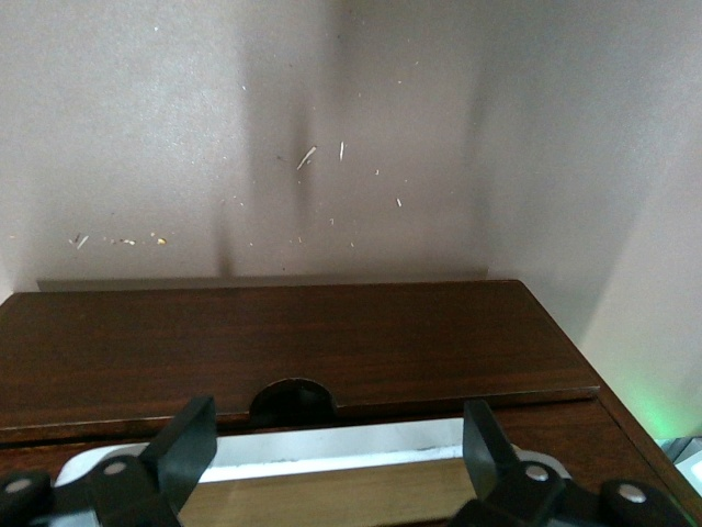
The picture puts the spot at x=642, y=259 at a depth of 0.328 m.
Straight-line distance, the spot at x=443, y=135 to the handle seen at x=329, y=470: 0.191 m.
The distance from the spot at x=100, y=171 to the spot at x=420, y=44 is 0.189 m.
Seen from the camera, the spot at x=443, y=135 lies at a depth of 0.253 m.
For the handle seen at x=329, y=470 versus the spot at x=100, y=171, closer to the camera is the handle seen at x=329, y=470.
The camera sees the spot at x=201, y=17 at a depth of 0.204 m.
Between the spot at x=420, y=44 and the spot at x=527, y=290, the one that lies farther from the camera is the spot at x=527, y=290.
